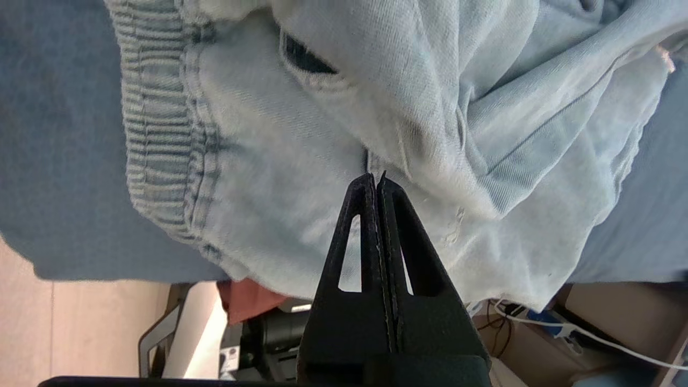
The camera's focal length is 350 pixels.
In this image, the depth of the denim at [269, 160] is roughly 0.199 meters.
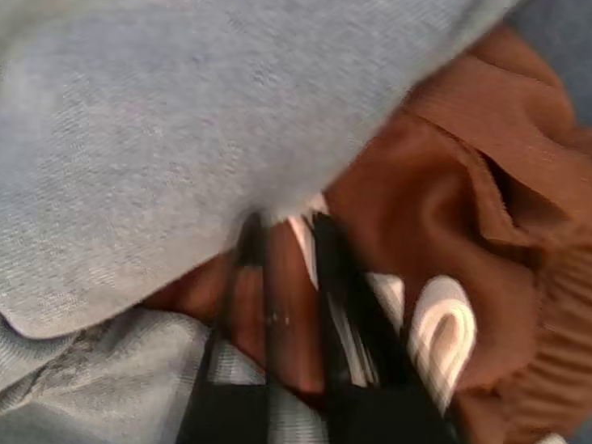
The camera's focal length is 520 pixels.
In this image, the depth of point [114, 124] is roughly 0.129 meters.
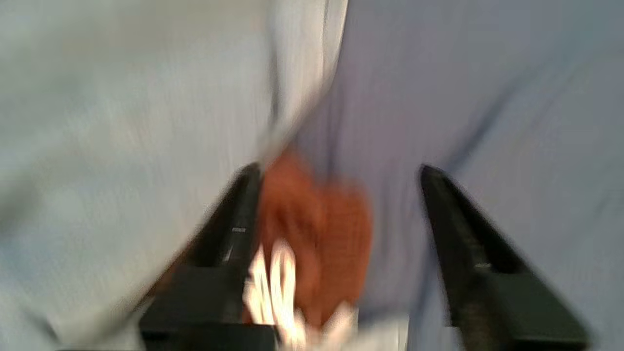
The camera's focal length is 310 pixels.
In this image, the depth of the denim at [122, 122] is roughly 0.181 meters.
